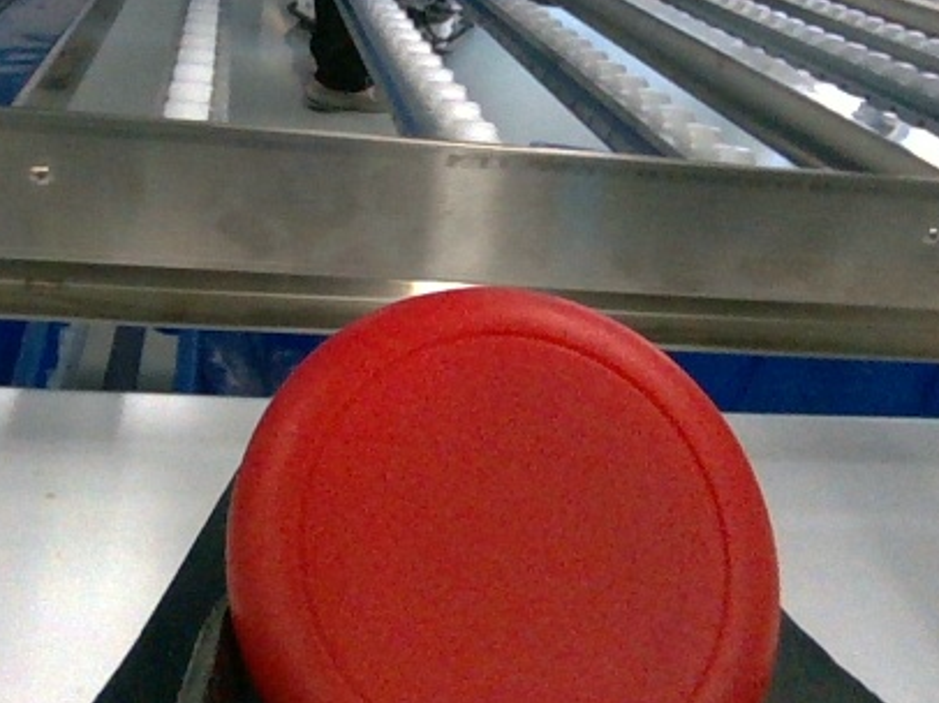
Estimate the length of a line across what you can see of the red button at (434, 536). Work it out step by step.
True size ≈ 3.9 cm
Edges: (227, 536), (773, 536)
Size in pixels = 773 − 227 = 546 px
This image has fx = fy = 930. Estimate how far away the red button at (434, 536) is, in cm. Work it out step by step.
Depth = focal length × true size ÷ size in pixels = 930 × 3.9 ÷ 546 = 6.6 cm
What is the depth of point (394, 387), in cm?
6.7
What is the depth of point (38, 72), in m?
0.425
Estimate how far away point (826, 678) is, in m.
0.066
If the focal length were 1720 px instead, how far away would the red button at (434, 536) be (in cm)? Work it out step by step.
Depth = focal length × true size ÷ size in pixels = 1720 × 3.9 ÷ 546 = 12.3 cm
